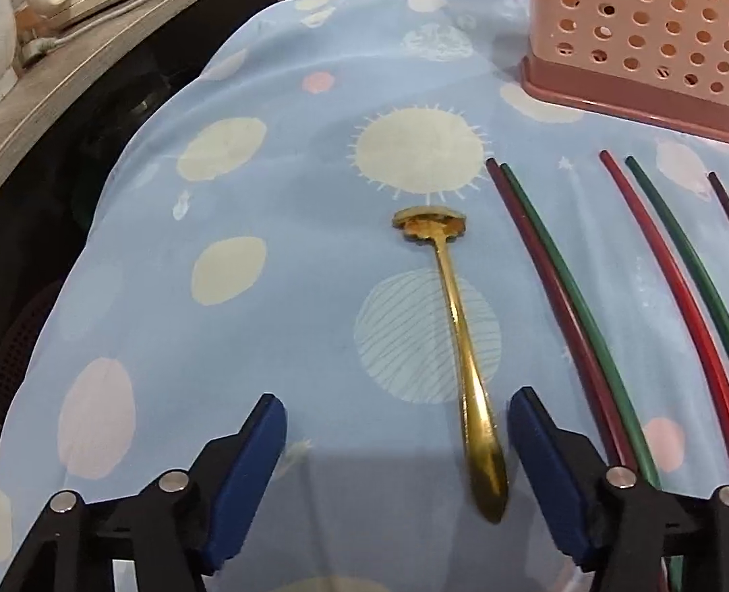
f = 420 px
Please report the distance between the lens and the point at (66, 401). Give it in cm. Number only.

13.6

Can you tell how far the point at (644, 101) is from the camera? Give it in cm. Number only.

17.3

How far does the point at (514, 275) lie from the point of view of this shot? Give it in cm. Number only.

14.0

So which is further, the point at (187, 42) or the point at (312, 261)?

point at (187, 42)

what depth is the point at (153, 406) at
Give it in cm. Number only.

13.1

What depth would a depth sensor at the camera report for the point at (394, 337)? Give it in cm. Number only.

13.5

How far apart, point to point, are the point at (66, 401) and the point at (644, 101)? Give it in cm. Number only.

32.0

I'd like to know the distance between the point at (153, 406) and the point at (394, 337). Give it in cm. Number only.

8.9

